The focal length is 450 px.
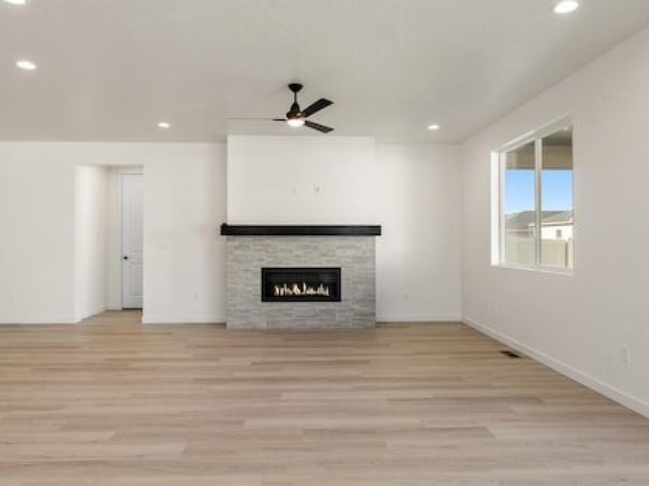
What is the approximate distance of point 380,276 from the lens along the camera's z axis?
6.74 m

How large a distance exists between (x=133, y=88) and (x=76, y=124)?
1.88 m

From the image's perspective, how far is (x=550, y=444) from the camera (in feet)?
8.80

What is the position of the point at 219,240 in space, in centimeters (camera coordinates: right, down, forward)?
(-156, -4, 666)

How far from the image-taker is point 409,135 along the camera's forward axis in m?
6.17

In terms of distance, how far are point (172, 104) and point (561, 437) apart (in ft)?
14.6

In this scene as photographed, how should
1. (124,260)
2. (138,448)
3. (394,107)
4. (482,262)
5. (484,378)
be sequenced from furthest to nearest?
(124,260), (482,262), (394,107), (484,378), (138,448)

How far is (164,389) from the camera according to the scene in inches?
145

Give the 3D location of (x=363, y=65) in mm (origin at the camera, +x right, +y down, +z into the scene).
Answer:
(313, -1442, 3610)

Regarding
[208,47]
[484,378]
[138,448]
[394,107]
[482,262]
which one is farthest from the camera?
[482,262]

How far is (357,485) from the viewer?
225 cm

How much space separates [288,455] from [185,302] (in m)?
4.47

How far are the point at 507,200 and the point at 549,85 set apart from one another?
1.68 meters

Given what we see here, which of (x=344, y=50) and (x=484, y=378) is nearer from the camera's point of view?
(x=344, y=50)

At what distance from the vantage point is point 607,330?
11.4 feet

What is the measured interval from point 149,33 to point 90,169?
15.5ft

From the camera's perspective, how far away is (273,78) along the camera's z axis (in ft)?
12.7

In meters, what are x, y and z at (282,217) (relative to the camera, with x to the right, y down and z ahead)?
(-0.58, -0.36, 6.27)

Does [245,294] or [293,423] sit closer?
[293,423]

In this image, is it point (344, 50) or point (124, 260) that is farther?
point (124, 260)

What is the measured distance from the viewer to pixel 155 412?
3.20 metres

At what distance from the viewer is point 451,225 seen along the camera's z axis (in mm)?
6737

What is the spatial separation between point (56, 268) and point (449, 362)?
219 inches
